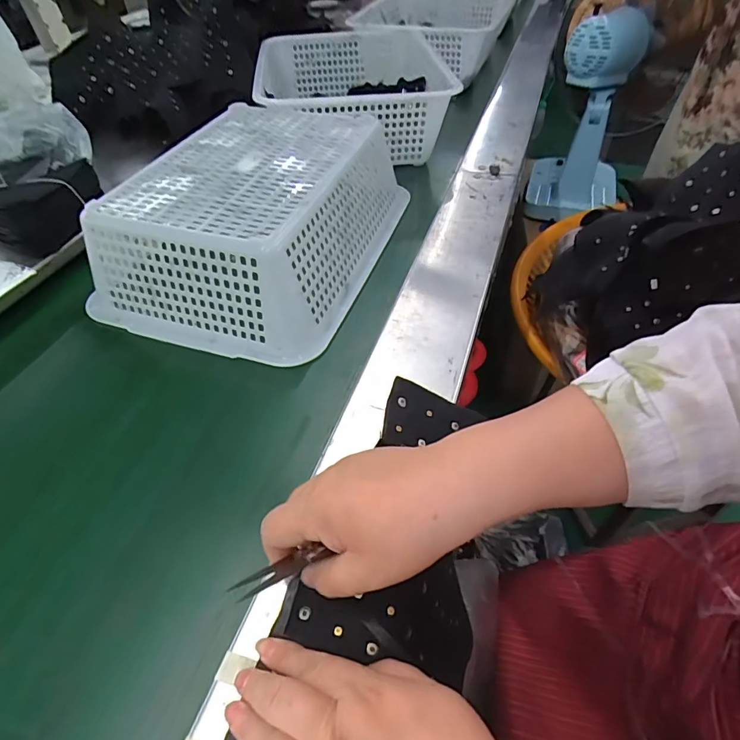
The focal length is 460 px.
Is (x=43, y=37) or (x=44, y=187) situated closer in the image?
(x=44, y=187)

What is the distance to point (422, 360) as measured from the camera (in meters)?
0.411

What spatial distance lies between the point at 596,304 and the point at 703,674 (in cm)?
36.6

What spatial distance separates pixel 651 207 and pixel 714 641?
1.737 ft

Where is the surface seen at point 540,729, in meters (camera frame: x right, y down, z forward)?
(0.164, 0.347, 0.440)

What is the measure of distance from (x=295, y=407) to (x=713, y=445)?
312 mm

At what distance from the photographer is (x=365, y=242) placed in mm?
567

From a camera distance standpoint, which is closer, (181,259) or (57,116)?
(181,259)

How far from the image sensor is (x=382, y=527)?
23.6 cm

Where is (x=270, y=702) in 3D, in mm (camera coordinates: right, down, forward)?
(-47, 158, 217)

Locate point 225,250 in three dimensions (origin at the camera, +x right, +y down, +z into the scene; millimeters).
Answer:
(-132, -109, 419)

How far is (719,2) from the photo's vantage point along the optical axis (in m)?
0.856

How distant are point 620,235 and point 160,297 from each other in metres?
0.557

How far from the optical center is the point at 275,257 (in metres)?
0.420

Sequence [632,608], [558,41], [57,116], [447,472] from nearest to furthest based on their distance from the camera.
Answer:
[447,472] → [632,608] → [57,116] → [558,41]

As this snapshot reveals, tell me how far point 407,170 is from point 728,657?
0.679 m

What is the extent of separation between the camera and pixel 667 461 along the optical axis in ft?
0.803

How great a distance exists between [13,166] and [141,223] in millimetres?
314

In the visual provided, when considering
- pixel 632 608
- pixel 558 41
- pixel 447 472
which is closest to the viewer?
pixel 447 472

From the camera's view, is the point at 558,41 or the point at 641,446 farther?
the point at 558,41

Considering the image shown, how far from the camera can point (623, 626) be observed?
431 millimetres

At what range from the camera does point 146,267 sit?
462mm

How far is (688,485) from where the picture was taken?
249 millimetres
